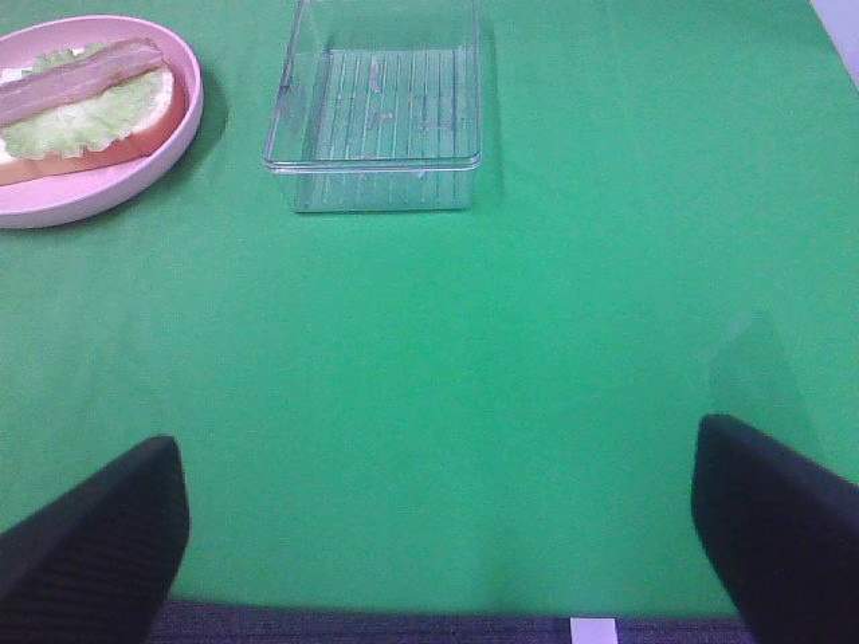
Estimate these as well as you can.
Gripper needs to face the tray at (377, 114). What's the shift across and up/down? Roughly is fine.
Approximately 29mm to the left and 23mm up.
